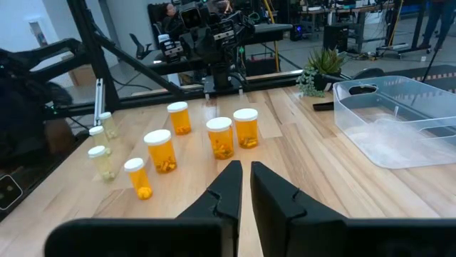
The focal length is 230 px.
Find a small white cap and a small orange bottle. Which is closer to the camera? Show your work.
Small white cap: at (157, 138), depth ~ 38.5 cm
Small orange bottle: at (133, 166), depth ~ 32.6 cm
Depths: 32.6 < 38.5
Answer: small orange bottle
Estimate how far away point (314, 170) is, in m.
0.36
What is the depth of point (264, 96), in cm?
68.5
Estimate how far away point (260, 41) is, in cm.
114.5
